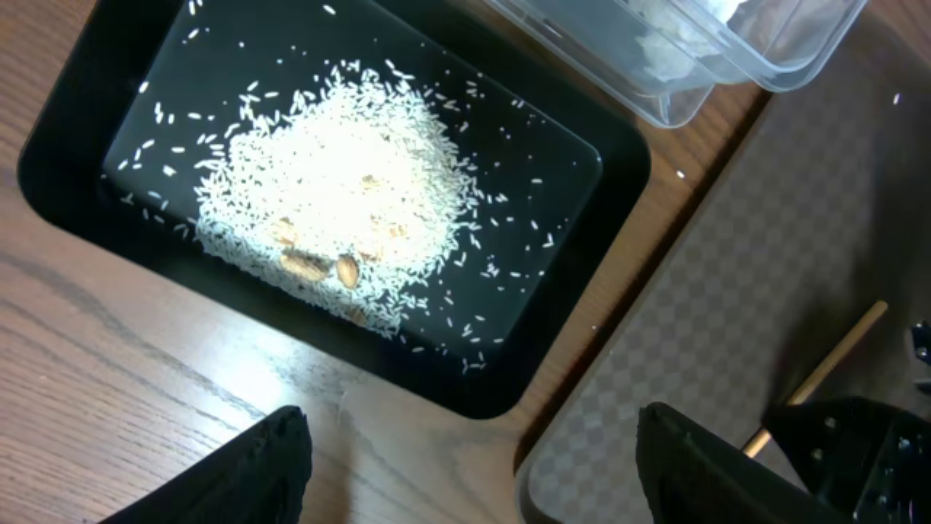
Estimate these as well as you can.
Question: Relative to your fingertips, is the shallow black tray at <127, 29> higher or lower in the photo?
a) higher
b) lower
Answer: a)

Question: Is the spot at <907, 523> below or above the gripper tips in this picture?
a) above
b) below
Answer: b)

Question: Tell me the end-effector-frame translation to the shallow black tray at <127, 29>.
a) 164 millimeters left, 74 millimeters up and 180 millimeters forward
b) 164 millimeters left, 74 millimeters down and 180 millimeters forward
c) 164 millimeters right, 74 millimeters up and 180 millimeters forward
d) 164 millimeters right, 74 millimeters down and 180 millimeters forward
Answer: a)

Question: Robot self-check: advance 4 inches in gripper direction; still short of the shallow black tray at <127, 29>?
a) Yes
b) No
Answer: a)

